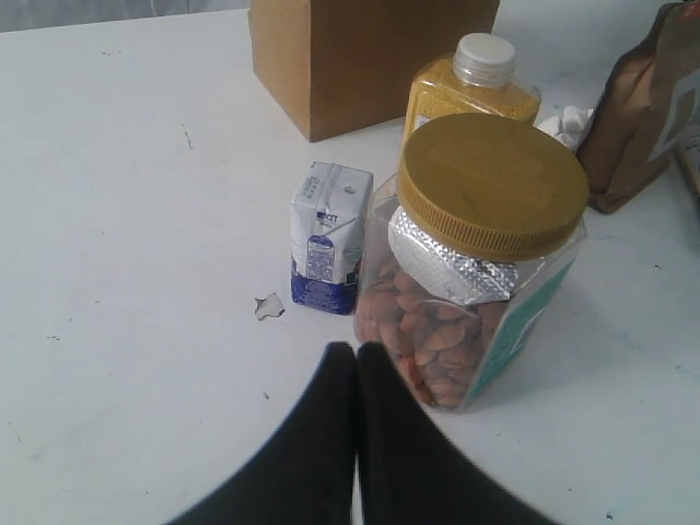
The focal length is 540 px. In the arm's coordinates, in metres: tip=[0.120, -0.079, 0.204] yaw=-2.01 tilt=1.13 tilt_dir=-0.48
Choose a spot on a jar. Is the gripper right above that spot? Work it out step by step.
Jar: pixel (481, 252)
Where the gripper would land: below the image
Error right in the image ≈ 0.065 m
Error up in the image ≈ 0.106 m
Image right, in the arm's axes = (cos(yaw), sin(yaw)) = (cos(-2.01), sin(-2.01)) = (-0.425, -0.905)
Image up, in the arm's axes = (-sin(yaw), cos(yaw)) = (0.905, -0.425)
Move = error right × image right + error up × image up = 0.065 × (-0.425, -0.905) + 0.106 × (0.905, -0.425) = (0.068, -0.104) m
Goal = tip + move = (0.120, -0.079) + (0.068, -0.104) = (0.188, -0.183) m
Length of the move = √(0.068² + (-0.104)²) = 0.124 m
Lined up (within 0.02 m)? 0.124 ≥ 0.02, so no
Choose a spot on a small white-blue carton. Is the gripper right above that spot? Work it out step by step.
Small white-blue carton: pixel (329, 234)
Where the gripper would land: below the image
Error right in the image ≈ -0.002 m
Error up in the image ≈ 0.169 m
Image right, in the arm's axes = (cos(yaw), sin(yaw)) = (cos(-2.01), sin(-2.01)) = (-0.425, -0.905)
Image up, in the arm's axes = (-sin(yaw), cos(yaw)) = (0.905, -0.425)
Move = error right × image right + error up × image up = -0.002 × (-0.425, -0.905) + 0.169 × (0.905, -0.425) = (0.154, -0.070) m
Goal = tip + move = (0.120, -0.079) + (0.154, -0.070) = (0.274, -0.149) m
Length of the move = √(0.154² + (-0.070)²) = 0.169 m
Lined up (within 0.02 m)? 0.169 ≥ 0.02, so no
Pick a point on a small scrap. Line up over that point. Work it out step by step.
Small scrap: pixel (268, 307)
Where the gripper would land: below the image
Error right in the image ≈ -0.040 m
Error up in the image ≈ 0.171 m
Image right, in the arm's axes = (cos(yaw), sin(yaw)) = (cos(-2.01), sin(-2.01)) = (-0.425, -0.905)
Image up, in the arm's axes = (-sin(yaw), cos(yaw)) = (0.905, -0.425)
Move = error right × image right + error up × image up = -0.040 × (-0.425, -0.905) + 0.171 × (0.905, -0.425) = (0.172, -0.036) m
Goal = tip + move = (0.120, -0.079) + (0.172, -0.036) = (0.292, -0.115) m
Length of the move = √(0.172² + (-0.036)²) = 0.176 m
Lined up before the move (within 0.02 m)? 0.176 ≥ 0.02, so no
